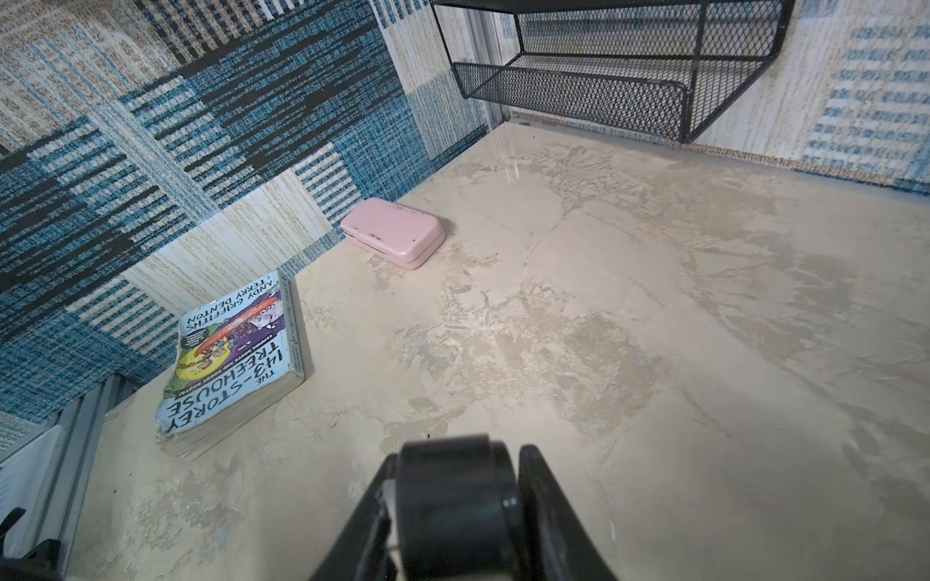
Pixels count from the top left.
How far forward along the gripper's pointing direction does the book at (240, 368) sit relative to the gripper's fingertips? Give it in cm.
The book at (240, 368) lies ahead of the gripper tips, along the gripper axis, by 21.5 centimetres.
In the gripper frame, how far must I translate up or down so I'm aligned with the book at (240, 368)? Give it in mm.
The up/down move of the end effector in its own frame that lines it up with the book at (240, 368) is 141 millimetres down.
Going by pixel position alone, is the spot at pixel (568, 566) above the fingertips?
No.
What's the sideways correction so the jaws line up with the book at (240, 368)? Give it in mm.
Seen from the wrist camera, the book at (240, 368) is offset from the fingertips by 231 millimetres left.
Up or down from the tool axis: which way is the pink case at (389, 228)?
To aim directly at the pink case at (389, 228), the end effector must shift, in its own frame, down.
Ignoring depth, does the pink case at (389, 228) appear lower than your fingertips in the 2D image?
No.
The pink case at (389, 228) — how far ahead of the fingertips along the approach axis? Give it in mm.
The along-axis distance from the fingertips to the pink case at (389, 228) works out to 339 millimetres.
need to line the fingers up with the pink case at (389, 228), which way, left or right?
With respect to the fingers, the pink case at (389, 228) is located on the left.
